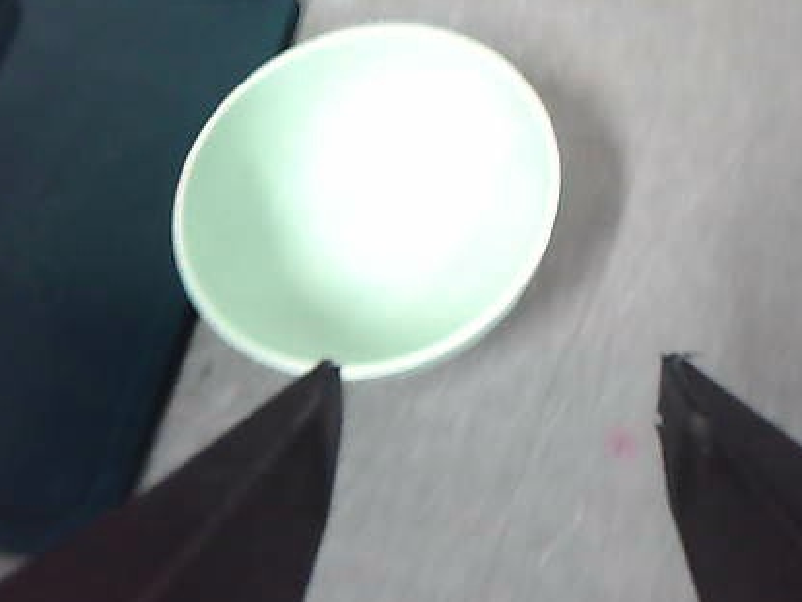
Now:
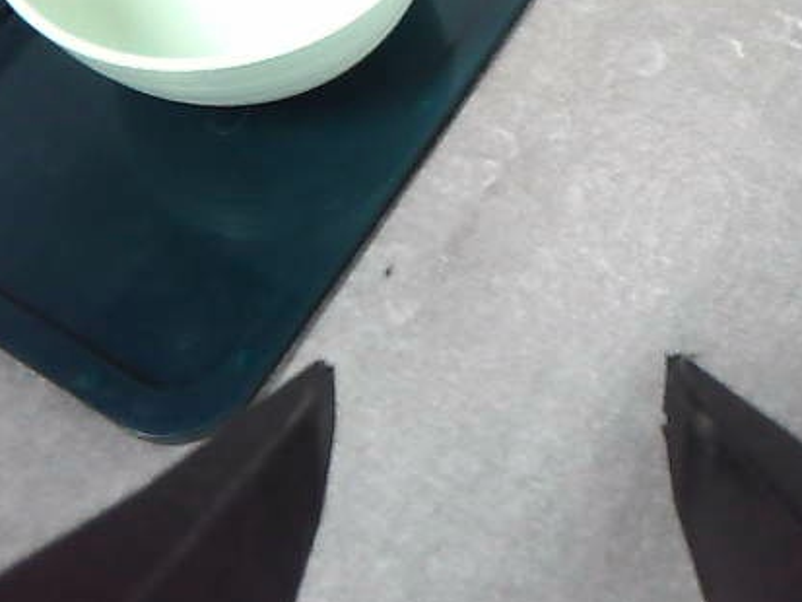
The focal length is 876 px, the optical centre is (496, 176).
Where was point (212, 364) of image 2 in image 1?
[84, 493]
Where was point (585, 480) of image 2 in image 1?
[390, 473]
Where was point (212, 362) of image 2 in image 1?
[84, 491]
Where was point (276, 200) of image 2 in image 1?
[102, 349]
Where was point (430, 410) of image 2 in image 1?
hidden
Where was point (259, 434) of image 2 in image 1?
on the gripper
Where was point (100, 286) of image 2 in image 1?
out of view
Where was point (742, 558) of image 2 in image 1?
on the gripper
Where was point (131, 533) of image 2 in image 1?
on the gripper
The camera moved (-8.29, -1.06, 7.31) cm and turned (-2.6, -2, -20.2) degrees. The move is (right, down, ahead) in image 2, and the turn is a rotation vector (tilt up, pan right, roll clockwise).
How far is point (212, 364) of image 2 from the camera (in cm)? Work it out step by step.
Same point in image 1: (84, 493)
Lens distortion: small
With the camera's turn undone = (84, 493) rotated by (2.6, 2, 20.2) degrees = (50, 294)
Parallax in x = 50 - 212 = -162 px
Pixels from centre = 50 - 496 = -446 px
Depth = (focal length * move right - pixels from centre * move ahead) / parallax = (876 * (-8.29) - (-446) * 7.31) / (-162) = (-7262.04 - (-3260.26)) / (-162) = -4001.78 / (-162) = 24.7 cm
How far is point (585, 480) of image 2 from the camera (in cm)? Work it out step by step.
Same point in image 1: (390, 473)
Lens distortion: small
With the camera's turn undone = (390, 473) rotated by (2.6, 2, 20.2) degrees = (334, 380)
Parallax in x = 334 - 585 = -251 px
Pixels from centre = 334 - 496 = -162 px
Depth = (focal length * move right - pixels from centre * move ahead) / parallax = (876 * (-8.29) - (-162) * 7.31) / (-251) = (-7262.04 - (-1184.22)) / (-251) = -6077.82 / (-251) = 24.2 cm
